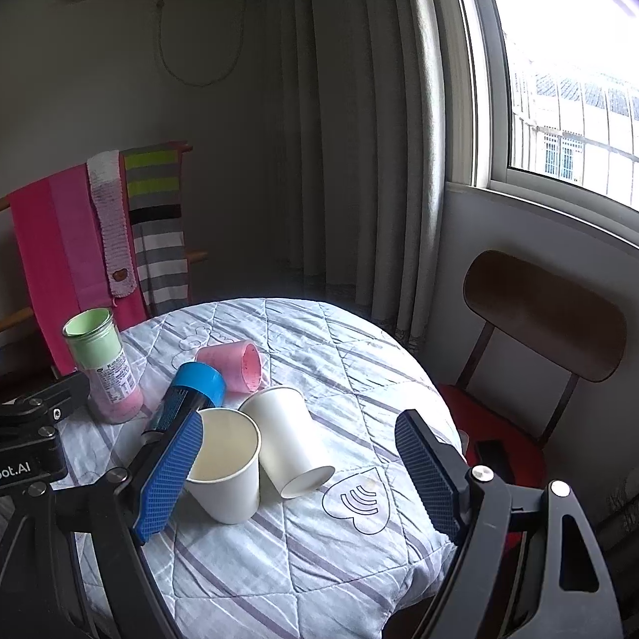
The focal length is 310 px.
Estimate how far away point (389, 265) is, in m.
0.87
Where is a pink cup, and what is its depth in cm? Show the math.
Position in the image: (238, 361)
Endpoints: (225, 343), (232, 391)
Apparent size = sqrt((232 - 225)**2 + (391 - 343)**2) = 49 px
Real size ~ 5.6 cm
Distance from the camera = focal length * real size / apparent size = 310 * 5.6 / 49 = 35.4 cm
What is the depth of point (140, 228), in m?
0.96
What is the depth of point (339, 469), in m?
0.26
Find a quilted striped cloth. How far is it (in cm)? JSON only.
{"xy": [328, 562], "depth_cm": 18.7}
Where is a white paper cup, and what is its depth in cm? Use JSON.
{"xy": [238, 452], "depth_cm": 22.5}
